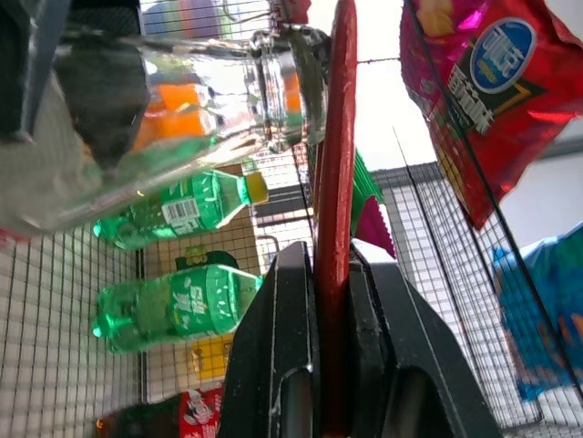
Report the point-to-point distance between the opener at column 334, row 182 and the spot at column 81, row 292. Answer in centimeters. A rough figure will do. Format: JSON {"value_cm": 31}
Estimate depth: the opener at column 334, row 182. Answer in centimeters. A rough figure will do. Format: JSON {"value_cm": 7}
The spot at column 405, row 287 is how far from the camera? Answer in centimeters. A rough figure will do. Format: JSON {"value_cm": 7}
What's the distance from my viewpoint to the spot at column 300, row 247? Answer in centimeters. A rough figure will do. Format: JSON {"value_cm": 9}
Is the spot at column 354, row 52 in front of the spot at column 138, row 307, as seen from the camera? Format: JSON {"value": true}
